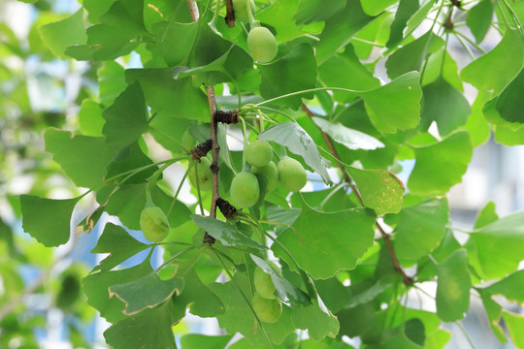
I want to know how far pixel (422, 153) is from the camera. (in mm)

795 millimetres

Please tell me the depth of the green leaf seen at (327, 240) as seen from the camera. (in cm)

61.2 centimetres

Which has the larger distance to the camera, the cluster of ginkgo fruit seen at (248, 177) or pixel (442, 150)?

pixel (442, 150)

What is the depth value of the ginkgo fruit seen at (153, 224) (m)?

0.556 metres

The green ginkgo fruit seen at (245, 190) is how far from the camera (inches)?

20.7 inches

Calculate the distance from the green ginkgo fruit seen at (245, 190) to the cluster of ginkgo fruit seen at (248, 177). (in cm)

0.9 centimetres

